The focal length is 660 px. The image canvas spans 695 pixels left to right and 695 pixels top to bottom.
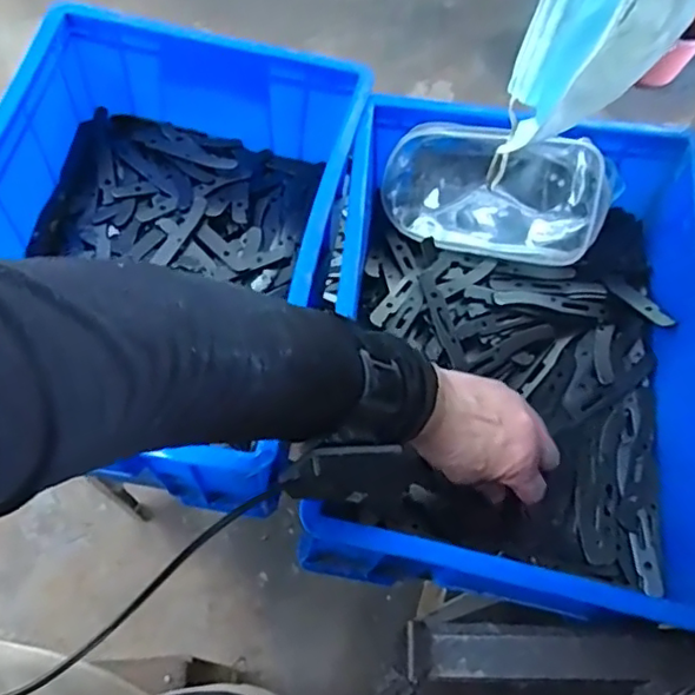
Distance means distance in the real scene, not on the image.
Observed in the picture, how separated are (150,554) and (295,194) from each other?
2.437 feet

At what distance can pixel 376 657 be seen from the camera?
1115mm

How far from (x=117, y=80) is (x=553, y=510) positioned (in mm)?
570

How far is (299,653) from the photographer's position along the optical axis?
116.8cm

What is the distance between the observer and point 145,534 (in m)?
1.146

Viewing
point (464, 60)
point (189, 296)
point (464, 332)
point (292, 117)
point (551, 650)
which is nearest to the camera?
point (189, 296)

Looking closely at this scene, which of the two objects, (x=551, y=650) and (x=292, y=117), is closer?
(x=551, y=650)

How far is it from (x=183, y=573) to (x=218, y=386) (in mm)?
955

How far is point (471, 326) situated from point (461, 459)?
6.57 inches

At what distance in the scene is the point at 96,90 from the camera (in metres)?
0.662

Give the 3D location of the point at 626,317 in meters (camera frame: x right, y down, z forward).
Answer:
(0.250, -0.027, 0.594)

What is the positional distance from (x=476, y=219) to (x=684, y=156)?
7.13 inches

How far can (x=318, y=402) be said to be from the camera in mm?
340

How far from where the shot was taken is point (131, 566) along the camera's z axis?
44.51 inches

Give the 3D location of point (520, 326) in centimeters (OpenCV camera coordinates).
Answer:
(15.2, -1.8, 58.3)

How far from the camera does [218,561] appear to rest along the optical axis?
1.140 m

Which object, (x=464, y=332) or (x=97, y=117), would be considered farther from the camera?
(x=97, y=117)

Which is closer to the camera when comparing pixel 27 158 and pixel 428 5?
pixel 27 158

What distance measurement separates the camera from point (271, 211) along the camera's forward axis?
67.1 centimetres

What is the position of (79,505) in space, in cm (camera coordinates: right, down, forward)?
(-46.5, 27.5, 114.8)

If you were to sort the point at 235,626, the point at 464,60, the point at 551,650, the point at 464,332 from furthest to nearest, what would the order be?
the point at 464,60 → the point at 235,626 → the point at 464,332 → the point at 551,650

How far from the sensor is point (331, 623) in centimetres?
117.9

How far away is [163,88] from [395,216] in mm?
262
